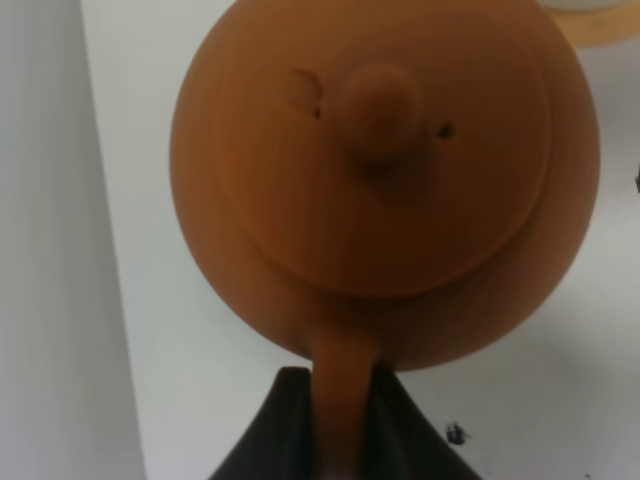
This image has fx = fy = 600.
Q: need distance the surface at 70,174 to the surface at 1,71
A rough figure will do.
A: 77 millimeters
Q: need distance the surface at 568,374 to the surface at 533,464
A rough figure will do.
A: 34 millimeters
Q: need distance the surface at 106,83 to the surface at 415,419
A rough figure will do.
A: 317 millimeters
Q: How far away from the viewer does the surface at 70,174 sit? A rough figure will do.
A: 420 millimeters
